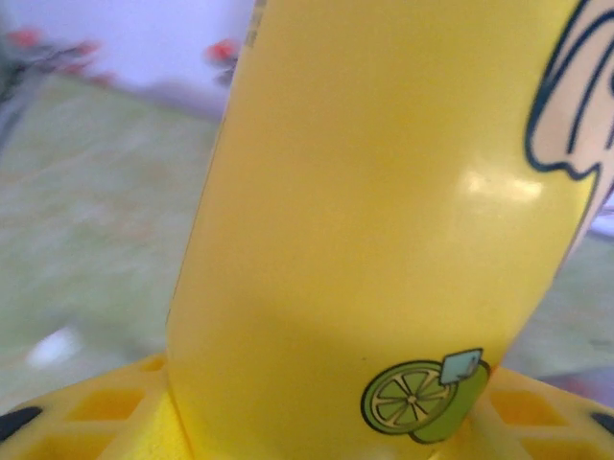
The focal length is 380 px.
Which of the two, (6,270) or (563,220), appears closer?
(563,220)

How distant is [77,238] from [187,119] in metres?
0.221

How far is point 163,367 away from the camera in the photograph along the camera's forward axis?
0.080m

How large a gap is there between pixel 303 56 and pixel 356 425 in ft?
0.188

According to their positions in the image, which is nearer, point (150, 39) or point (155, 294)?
point (155, 294)

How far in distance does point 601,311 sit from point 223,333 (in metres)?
0.837

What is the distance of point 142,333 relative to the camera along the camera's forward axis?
397 millimetres

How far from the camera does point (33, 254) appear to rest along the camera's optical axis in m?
0.390

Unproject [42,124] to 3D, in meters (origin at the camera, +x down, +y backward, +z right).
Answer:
(-0.128, -0.452, -0.321)

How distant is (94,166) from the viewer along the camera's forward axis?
0.454m

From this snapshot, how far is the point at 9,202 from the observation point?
0.402 meters

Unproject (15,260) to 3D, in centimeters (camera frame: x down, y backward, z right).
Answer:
(3.1, -38.2, -29.9)

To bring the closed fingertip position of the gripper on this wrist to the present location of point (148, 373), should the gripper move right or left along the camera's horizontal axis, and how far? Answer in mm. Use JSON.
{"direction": "left", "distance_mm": 34}

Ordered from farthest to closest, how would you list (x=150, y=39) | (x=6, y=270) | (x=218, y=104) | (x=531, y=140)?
(x=218, y=104)
(x=150, y=39)
(x=6, y=270)
(x=531, y=140)

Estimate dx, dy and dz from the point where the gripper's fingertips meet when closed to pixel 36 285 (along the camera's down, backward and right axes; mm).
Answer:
(27, -285, -276)

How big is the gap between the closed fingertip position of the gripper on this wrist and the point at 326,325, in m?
0.043

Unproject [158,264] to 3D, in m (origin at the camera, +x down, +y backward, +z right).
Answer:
(0.040, -0.433, -0.171)

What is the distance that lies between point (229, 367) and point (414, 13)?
2.30 inches

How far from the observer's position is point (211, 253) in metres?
0.062

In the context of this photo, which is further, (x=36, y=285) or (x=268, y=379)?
(x=36, y=285)

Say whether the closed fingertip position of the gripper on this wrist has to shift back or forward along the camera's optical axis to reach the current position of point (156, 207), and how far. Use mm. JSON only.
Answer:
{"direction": "forward", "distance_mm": 365}

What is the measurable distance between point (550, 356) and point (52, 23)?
2.741 feet

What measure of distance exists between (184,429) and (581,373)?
730mm

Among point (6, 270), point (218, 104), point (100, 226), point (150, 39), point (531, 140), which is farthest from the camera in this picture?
point (218, 104)

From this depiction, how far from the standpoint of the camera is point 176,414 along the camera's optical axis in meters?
0.072

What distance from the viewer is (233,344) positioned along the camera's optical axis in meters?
0.061

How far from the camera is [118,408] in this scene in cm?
6.9
